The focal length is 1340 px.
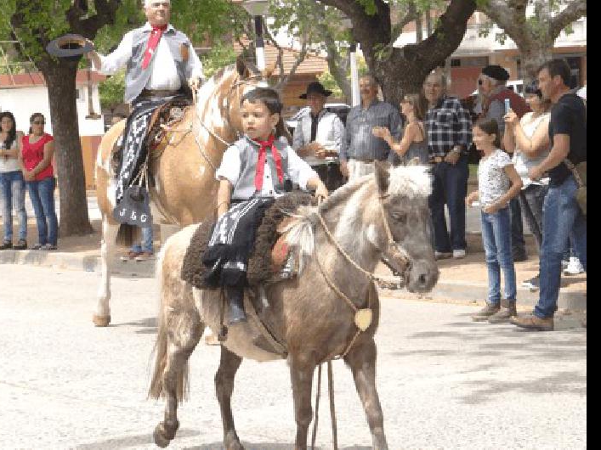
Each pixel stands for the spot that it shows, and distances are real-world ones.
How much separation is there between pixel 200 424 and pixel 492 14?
20.5 meters

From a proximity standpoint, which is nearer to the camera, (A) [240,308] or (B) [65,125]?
(A) [240,308]

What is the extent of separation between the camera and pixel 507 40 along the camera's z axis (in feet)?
187

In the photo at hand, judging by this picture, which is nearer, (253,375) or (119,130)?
(253,375)

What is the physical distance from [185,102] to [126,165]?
2.51 feet

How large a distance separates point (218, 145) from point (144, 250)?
717 centimetres

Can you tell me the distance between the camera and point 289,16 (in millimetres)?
36311

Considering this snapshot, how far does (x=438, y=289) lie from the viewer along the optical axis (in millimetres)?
13960

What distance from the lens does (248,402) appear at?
878 centimetres

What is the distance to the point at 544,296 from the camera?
11.5 meters

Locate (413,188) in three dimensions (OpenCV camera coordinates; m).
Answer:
(0.53, -0.17, 6.26)

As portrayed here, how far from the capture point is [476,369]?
9794 mm

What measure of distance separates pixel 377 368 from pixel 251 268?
11.6 ft

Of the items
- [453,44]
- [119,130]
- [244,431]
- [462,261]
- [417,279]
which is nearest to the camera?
[417,279]

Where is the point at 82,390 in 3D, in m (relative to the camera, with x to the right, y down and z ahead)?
(-1.54, 1.18, 9.45)

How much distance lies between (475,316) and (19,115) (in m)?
30.3

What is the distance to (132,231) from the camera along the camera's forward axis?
12.6 metres

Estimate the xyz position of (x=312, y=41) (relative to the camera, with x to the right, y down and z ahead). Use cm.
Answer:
(42, -643, 4676)

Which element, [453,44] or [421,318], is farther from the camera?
[453,44]

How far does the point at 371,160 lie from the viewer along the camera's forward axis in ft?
50.4

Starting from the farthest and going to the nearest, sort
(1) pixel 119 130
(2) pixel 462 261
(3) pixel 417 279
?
(2) pixel 462 261
(1) pixel 119 130
(3) pixel 417 279

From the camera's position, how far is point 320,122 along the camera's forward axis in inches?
643

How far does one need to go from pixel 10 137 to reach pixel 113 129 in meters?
7.72
